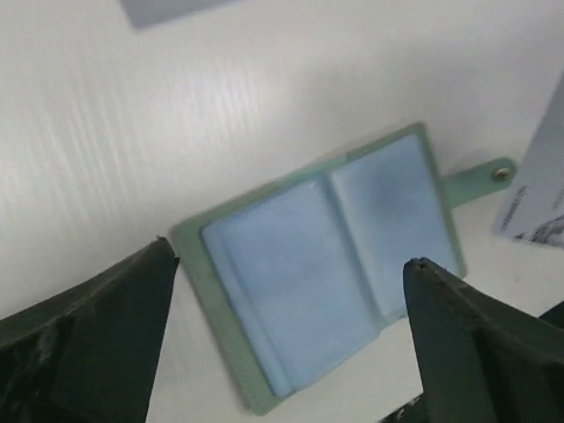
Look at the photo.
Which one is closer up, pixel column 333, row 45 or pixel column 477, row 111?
Pixel column 333, row 45 is nearer the lens.
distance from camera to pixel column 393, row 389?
Approximately 0.271 m.
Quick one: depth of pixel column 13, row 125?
Roughly 0.193 m.
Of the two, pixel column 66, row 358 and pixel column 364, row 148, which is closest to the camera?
Looks like pixel column 66, row 358.
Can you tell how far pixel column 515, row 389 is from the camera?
0.076 m.
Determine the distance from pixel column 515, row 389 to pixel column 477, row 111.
My estimate is 0.265 m.
